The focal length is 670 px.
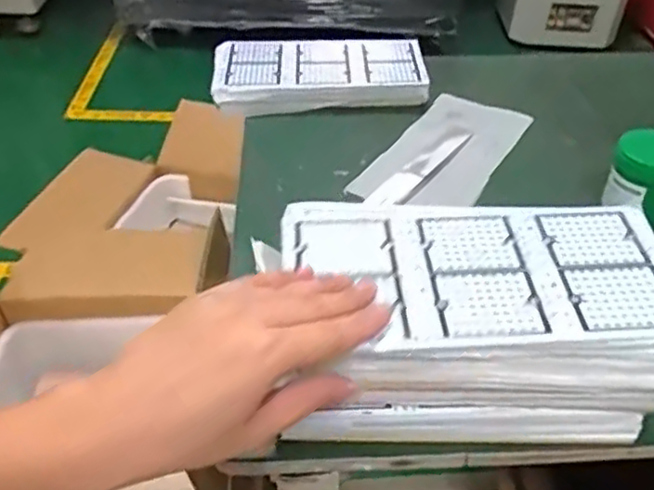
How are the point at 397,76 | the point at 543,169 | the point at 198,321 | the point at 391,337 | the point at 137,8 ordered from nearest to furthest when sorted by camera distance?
the point at 198,321 → the point at 391,337 → the point at 543,169 → the point at 397,76 → the point at 137,8

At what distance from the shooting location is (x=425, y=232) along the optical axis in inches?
17.44

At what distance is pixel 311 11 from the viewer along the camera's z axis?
2.507 meters

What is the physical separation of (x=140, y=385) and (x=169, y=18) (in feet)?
7.578

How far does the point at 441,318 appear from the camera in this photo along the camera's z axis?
0.388m

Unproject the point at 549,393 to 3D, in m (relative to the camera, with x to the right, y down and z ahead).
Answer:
(0.141, 0.094, 0.421)

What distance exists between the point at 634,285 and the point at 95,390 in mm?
317

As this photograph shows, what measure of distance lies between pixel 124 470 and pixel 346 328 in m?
0.131

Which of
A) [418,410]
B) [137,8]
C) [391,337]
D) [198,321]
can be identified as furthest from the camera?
[137,8]

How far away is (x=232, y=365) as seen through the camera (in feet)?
1.051

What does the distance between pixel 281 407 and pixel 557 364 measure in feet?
0.552

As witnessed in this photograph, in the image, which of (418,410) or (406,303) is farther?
(418,410)

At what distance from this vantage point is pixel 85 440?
0.314 metres

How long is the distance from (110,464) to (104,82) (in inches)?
94.94

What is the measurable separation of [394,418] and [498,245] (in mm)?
133

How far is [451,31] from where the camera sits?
2.535 meters

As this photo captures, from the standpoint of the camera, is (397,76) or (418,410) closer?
(418,410)

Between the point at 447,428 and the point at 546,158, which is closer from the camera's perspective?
the point at 447,428

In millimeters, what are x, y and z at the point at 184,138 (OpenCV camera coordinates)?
(-285, -213, 1347)

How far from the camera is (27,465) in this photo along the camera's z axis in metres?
0.312

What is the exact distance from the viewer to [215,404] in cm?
32.0

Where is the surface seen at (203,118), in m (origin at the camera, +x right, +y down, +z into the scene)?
(-0.247, -0.255, 1.349)

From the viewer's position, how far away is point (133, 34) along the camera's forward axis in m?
2.514
